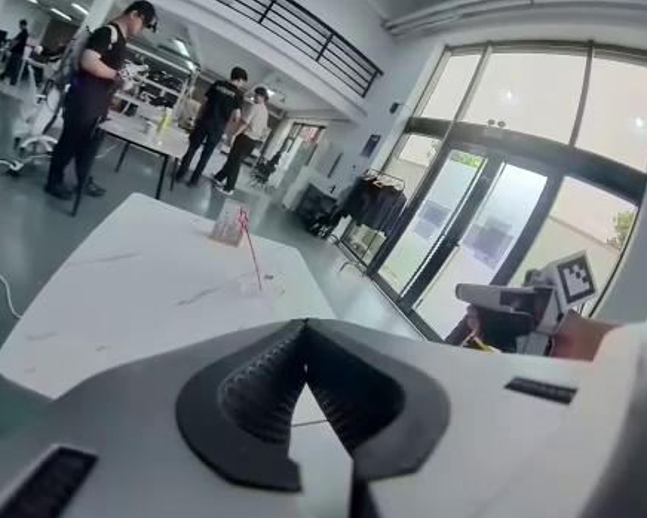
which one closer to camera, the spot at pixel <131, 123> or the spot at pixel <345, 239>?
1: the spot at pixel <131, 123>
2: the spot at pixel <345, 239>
1
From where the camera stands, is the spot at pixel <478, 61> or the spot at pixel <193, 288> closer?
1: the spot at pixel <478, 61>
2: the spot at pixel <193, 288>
2
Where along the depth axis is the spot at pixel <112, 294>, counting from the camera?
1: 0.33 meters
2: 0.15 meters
1
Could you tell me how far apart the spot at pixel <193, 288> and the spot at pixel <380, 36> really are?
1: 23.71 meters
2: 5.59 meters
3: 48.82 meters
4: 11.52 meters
2
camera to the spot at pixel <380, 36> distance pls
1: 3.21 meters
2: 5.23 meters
1
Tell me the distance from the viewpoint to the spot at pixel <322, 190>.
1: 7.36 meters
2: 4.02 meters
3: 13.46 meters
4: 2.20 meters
2
